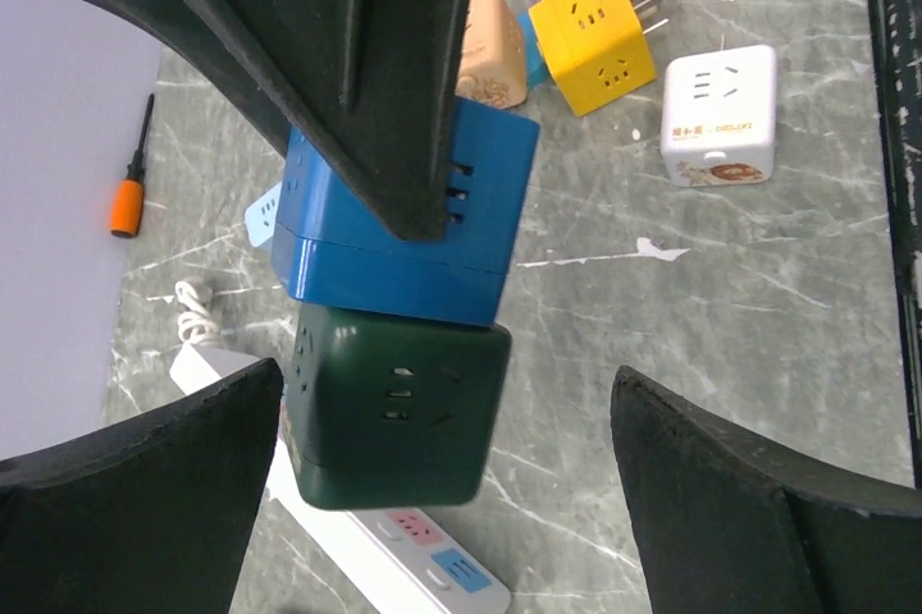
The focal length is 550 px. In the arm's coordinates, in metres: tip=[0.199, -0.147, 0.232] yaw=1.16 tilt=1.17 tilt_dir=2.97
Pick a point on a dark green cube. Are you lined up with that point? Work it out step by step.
Dark green cube: at (388, 409)
Going straight down, the gripper lands at: (448, 375)
Gap right in the image: about -0.013 m
Gap up in the image: about -0.009 m
Image right, in the arm's axes = (cos(yaw), sin(yaw)) = (cos(1.16), sin(1.16)) = (0.399, 0.917)
Image up, in the arm's axes = (-sin(yaw), cos(yaw)) = (-0.917, 0.399)
Move = gap right * image right + gap up * image up = -0.013 * (0.399, 0.917) + (-0.009) * (-0.917, 0.399) = (0.003, -0.016) m
Goal = tip + move = (0.199, -0.147) + (0.003, -0.016) = (0.202, -0.163) m
Distance to move = sqrt(0.003^2 + (-0.016)^2) = 0.016 m
Lined up (within 0.02 m)? 0.016 < 0.02, so yes
